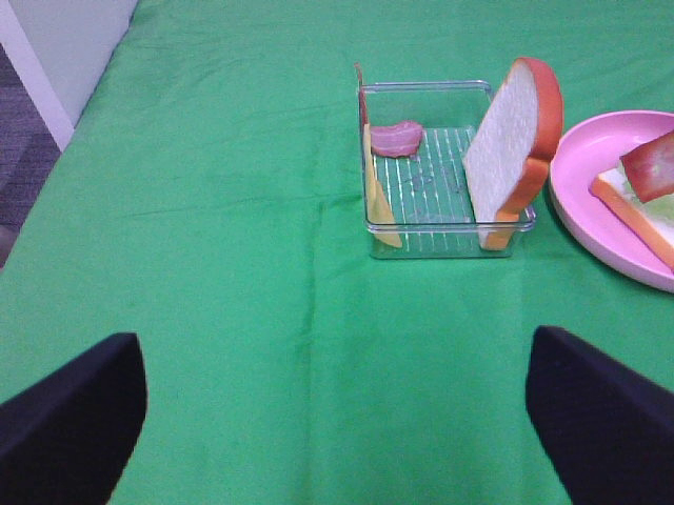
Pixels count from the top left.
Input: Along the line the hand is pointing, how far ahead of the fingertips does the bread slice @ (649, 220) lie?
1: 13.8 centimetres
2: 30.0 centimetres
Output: 2
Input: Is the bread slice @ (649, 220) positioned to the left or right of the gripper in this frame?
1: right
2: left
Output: 1
